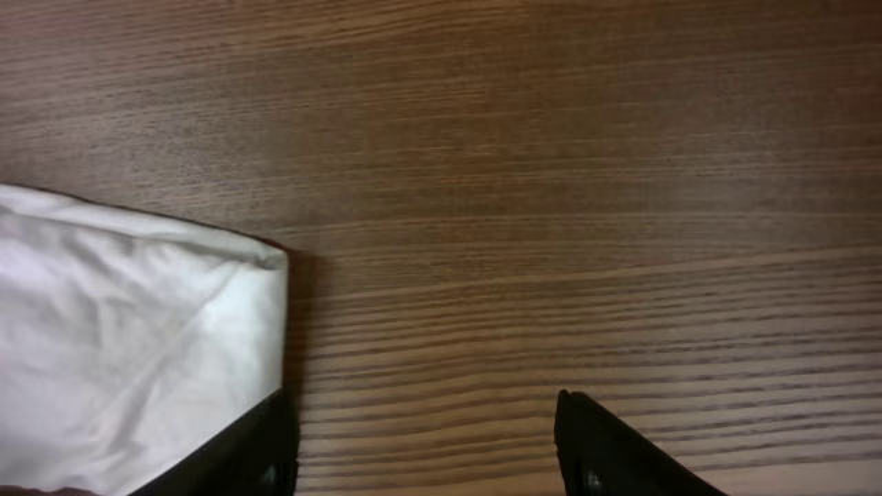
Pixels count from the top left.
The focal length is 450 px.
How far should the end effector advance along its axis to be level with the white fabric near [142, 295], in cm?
12.3
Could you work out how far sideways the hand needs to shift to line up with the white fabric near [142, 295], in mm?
left by 151
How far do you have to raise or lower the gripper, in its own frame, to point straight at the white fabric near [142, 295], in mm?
down by 46
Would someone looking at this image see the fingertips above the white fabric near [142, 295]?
no
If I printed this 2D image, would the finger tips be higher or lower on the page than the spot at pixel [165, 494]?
higher
